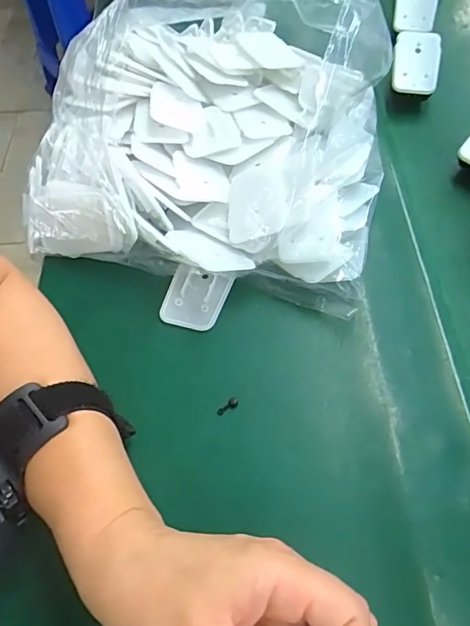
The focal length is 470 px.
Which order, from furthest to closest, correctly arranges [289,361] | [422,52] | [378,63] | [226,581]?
[422,52] > [378,63] > [289,361] > [226,581]

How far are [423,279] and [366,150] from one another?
108mm

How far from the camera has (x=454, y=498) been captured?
261mm

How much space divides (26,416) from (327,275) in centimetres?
20.4

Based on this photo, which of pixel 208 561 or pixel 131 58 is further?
pixel 131 58

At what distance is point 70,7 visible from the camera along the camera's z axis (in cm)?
115.8

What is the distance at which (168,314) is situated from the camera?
34.6cm

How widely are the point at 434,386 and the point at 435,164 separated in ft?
0.761

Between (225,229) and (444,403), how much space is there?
0.198 metres

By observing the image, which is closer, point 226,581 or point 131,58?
point 226,581

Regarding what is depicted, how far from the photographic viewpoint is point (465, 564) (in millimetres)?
248

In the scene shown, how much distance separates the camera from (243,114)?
0.418 metres

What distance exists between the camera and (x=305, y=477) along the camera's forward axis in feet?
0.922

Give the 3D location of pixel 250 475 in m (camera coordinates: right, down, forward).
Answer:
(0.010, 0.100, 0.288)

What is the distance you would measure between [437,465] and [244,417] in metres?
0.121

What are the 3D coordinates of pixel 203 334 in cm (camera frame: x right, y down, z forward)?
(-2.2, 1.5, 33.7)

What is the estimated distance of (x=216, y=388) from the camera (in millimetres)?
315

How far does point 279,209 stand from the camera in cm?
32.2

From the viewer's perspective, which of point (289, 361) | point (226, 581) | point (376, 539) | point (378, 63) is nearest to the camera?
point (226, 581)

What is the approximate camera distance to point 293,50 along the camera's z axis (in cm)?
43.9

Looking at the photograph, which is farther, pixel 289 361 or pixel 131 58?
pixel 131 58

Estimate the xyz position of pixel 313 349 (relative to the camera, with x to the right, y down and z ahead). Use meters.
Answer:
(0.055, 0.026, 0.325)

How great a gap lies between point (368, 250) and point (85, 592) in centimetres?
27.7
